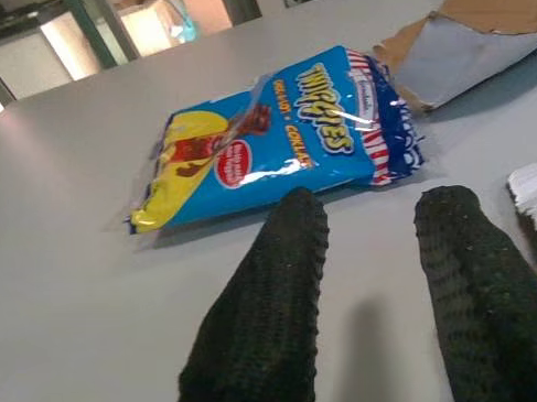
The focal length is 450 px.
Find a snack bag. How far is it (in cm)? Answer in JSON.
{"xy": [324, 123], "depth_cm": 21.8}
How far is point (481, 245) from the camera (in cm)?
7.1
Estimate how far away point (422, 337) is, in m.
0.14
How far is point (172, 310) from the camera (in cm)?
18.7
